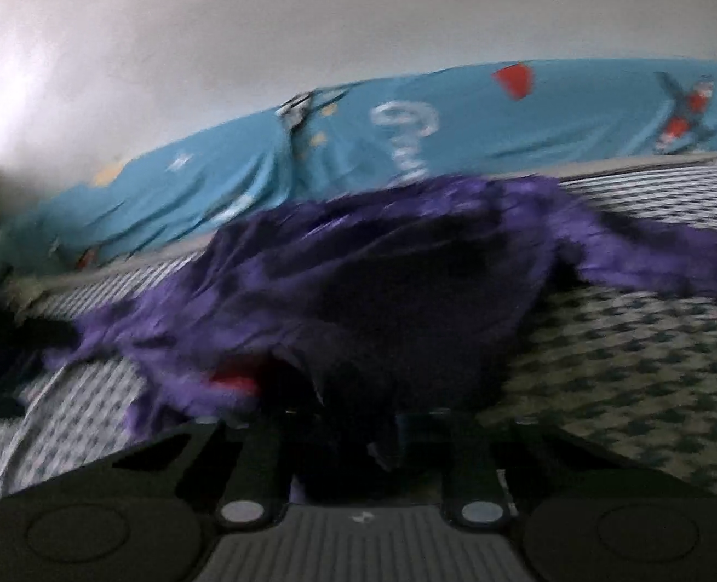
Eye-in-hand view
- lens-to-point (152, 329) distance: 0.36 m
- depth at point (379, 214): 0.45 m
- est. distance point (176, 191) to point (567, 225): 0.56 m
